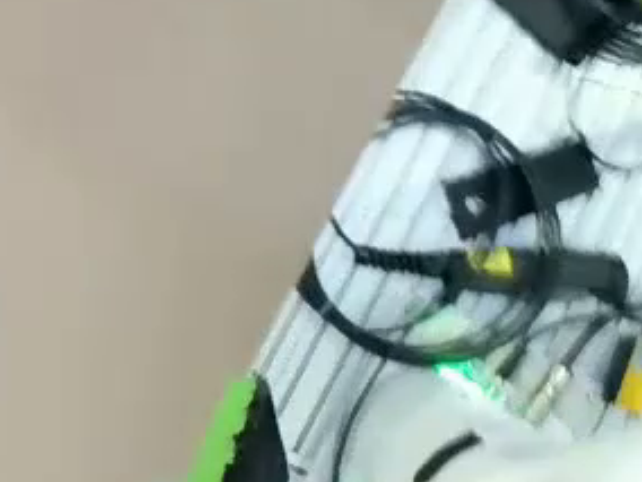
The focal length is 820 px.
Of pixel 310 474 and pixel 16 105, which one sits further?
pixel 310 474

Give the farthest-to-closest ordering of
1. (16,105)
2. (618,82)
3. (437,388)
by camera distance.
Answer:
(618,82) > (437,388) > (16,105)

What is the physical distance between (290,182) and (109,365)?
182mm

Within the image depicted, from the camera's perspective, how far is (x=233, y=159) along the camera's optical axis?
1.854 ft

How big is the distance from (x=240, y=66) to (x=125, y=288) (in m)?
0.17

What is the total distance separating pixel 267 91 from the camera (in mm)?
565

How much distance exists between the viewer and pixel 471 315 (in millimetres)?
736

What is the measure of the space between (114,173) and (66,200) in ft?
0.13

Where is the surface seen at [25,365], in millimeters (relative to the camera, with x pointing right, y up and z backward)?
(-209, -90, -553)

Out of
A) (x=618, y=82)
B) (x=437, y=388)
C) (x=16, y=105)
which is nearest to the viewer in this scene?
(x=16, y=105)

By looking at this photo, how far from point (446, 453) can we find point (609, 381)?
279mm

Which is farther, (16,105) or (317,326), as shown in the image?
(317,326)

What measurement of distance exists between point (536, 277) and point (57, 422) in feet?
1.42

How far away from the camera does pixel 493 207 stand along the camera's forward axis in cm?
73.6

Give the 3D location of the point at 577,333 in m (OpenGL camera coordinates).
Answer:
(0.241, -0.091, -0.751)

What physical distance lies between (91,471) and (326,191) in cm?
26.6

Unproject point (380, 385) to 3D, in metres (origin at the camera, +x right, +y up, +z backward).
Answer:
(0.052, -0.130, -0.726)

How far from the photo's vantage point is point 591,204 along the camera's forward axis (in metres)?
0.77

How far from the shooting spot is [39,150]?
1.778 ft

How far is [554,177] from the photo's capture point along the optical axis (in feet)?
2.45

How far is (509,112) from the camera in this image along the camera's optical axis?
747mm

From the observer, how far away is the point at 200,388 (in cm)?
57.5

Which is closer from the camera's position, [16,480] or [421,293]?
[16,480]
